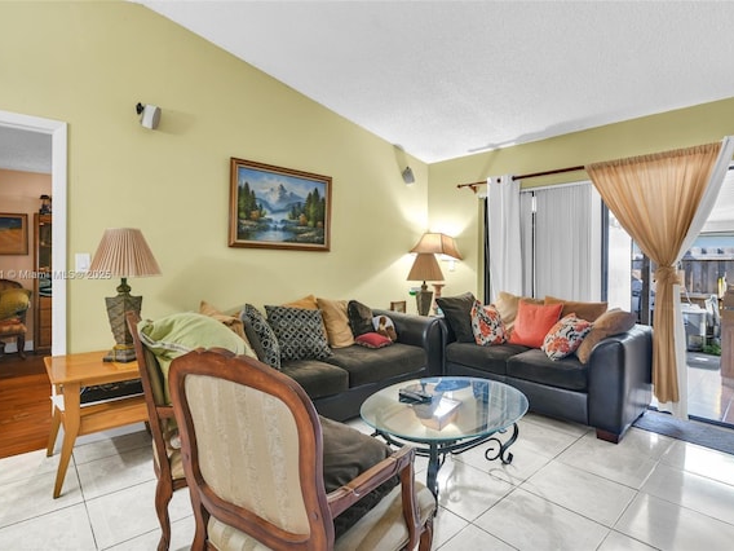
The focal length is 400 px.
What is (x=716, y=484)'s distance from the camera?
87.8 inches

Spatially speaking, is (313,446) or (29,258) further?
(29,258)

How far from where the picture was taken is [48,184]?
504 cm

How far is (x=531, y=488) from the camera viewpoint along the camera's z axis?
7.13 feet

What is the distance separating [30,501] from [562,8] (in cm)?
389

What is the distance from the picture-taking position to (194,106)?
306cm

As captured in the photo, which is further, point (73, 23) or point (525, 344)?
point (525, 344)

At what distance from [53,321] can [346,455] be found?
2341 millimetres

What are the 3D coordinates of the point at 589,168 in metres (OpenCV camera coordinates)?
(1.96, -0.94, 3.56)

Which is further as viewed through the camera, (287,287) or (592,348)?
(287,287)

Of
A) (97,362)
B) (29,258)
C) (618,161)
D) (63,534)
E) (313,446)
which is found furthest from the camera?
(29,258)

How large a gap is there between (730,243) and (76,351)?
15.7 feet

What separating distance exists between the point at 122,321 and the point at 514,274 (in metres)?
3.50

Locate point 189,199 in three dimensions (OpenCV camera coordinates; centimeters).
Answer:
(-137, -58, 306)

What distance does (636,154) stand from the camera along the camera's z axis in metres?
3.40

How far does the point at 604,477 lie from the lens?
2287mm

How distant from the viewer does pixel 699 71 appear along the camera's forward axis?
8.86ft

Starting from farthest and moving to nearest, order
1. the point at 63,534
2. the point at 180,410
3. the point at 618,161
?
the point at 618,161, the point at 63,534, the point at 180,410

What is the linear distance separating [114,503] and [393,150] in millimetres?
3966

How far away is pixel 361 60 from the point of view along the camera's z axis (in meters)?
3.03

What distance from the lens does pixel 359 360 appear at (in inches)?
122

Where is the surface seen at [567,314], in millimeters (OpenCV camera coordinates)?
(1718, 337, 3463)

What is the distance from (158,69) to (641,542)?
13.0 ft
